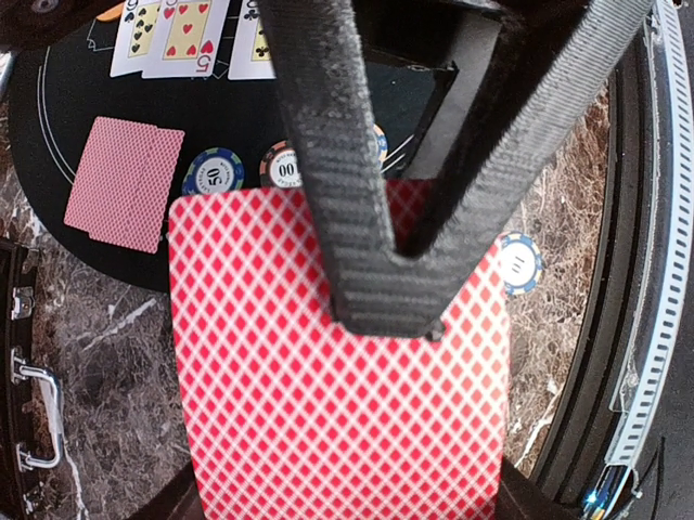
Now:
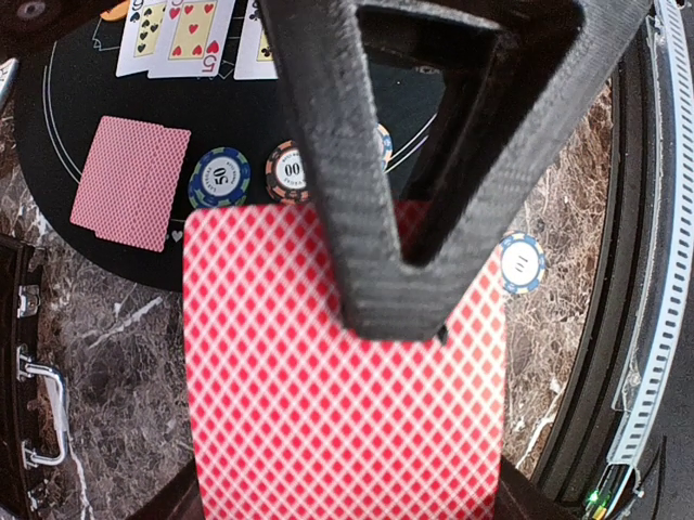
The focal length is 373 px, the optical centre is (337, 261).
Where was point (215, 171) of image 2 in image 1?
[208, 172]
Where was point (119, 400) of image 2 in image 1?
[114, 402]
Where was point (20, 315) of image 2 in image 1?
[14, 317]
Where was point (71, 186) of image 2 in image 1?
[64, 187]
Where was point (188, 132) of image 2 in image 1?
[181, 133]
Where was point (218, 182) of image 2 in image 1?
[212, 183]
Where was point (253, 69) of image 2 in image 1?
[247, 69]
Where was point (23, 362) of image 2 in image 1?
[17, 364]
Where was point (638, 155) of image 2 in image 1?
[635, 155]
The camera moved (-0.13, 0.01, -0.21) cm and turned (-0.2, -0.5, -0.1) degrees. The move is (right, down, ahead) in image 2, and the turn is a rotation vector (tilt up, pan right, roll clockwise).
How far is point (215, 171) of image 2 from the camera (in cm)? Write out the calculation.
In image 1: (208, 172)
Lens distortion: too large to triangulate
Depth: about 23.0 cm
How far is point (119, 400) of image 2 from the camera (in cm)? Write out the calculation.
In image 1: (114, 402)
Lens distortion: too large to triangulate
Depth: about 25.1 cm
